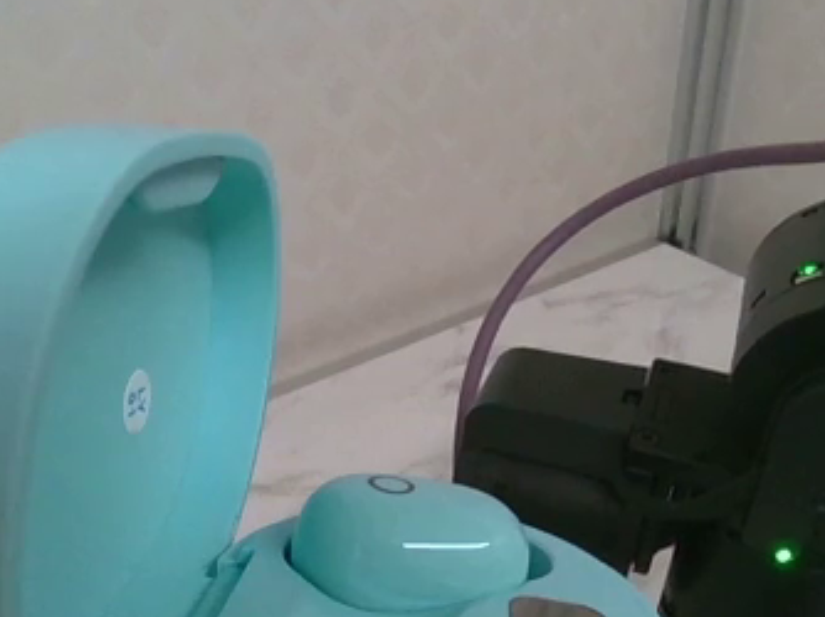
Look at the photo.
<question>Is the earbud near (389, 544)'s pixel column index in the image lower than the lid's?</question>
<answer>no</answer>
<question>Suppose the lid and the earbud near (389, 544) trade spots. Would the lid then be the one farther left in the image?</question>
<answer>no</answer>
